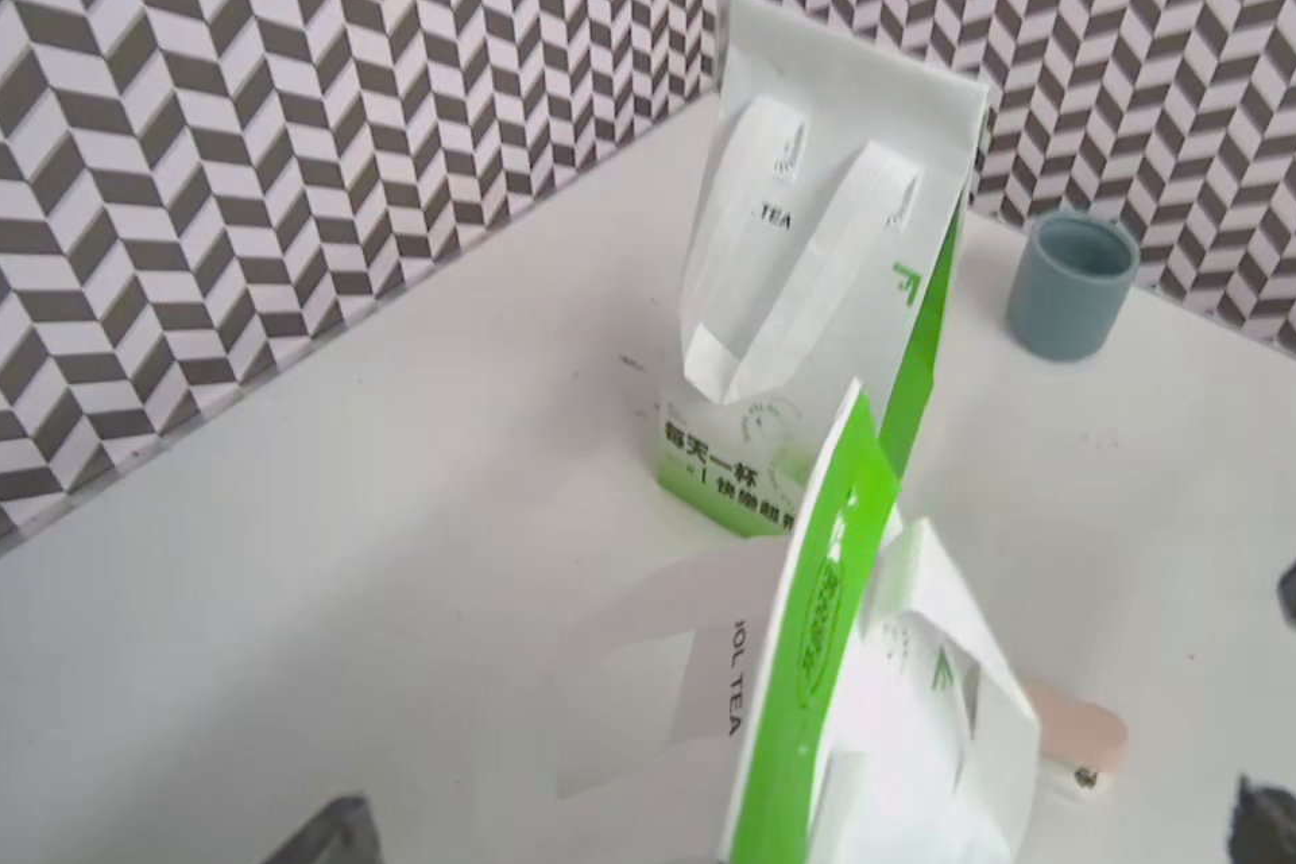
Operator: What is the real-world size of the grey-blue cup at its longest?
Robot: 10.0 centimeters
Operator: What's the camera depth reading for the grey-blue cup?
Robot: 63.9 centimeters
